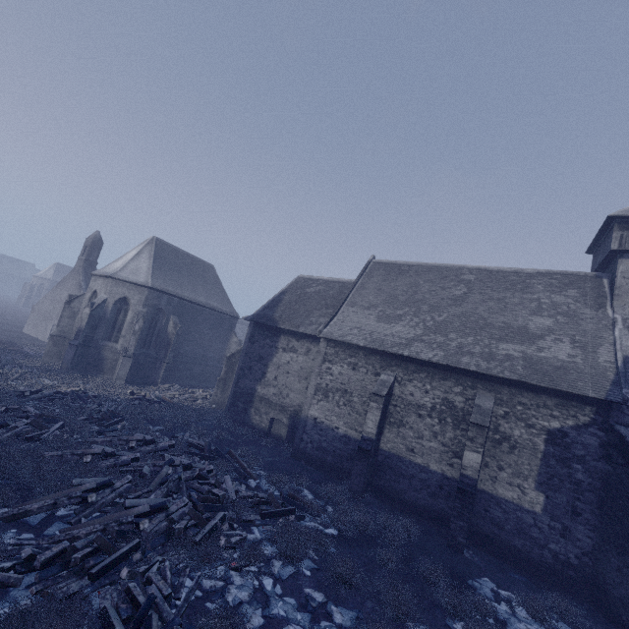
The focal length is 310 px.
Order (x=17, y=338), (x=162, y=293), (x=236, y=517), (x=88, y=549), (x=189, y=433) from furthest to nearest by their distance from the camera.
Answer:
1. (x=17, y=338)
2. (x=162, y=293)
3. (x=189, y=433)
4. (x=236, y=517)
5. (x=88, y=549)

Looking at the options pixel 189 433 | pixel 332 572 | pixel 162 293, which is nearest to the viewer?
pixel 332 572

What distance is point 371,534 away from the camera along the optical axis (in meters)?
11.5

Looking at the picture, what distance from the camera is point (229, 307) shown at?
32.2 metres

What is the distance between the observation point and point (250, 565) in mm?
7812

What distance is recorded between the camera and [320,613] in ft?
23.8

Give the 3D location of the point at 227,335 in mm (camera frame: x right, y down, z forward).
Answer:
(-8820, 2143, 31891)

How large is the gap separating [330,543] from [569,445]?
380 inches

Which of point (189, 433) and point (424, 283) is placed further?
point (424, 283)

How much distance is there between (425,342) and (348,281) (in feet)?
28.9

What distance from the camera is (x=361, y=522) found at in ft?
37.7

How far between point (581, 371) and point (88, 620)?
16401mm

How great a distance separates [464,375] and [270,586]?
10962mm

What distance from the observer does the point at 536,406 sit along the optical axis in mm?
12695

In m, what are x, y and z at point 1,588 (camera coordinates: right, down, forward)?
(-5.81, 5.08, 5.84)

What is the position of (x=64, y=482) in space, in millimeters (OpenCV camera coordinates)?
(-6971, 4670, 8766)

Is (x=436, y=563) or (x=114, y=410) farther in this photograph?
(x=114, y=410)

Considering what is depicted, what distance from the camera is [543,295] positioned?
51.8ft

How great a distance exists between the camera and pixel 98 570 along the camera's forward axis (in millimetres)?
6430

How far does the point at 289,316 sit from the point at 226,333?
13020mm

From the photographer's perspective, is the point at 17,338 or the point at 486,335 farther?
the point at 17,338

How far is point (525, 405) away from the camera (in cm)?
1288

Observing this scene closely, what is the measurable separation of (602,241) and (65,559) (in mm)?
23790
